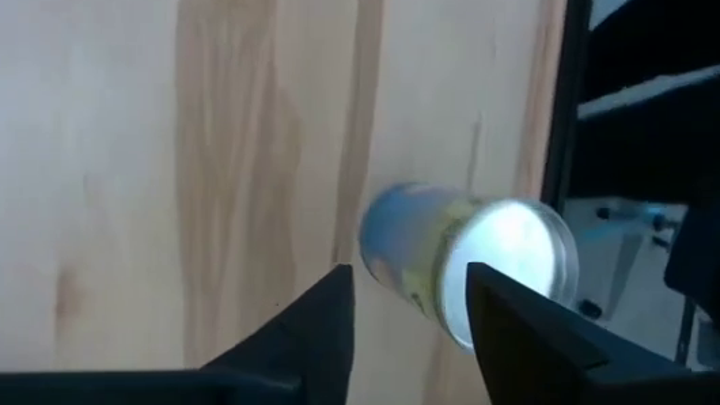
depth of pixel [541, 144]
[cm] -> Roughly 29.3 cm from the viewpoint.
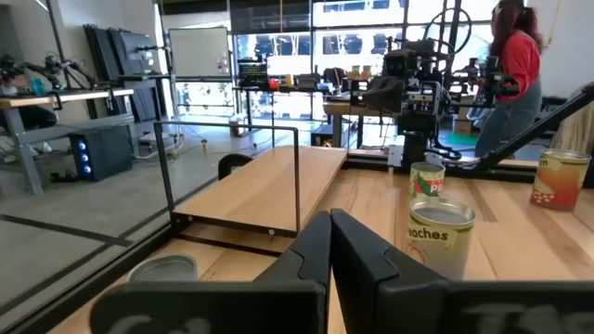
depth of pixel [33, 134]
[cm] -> Roughly 270.2 cm from the viewpoint.
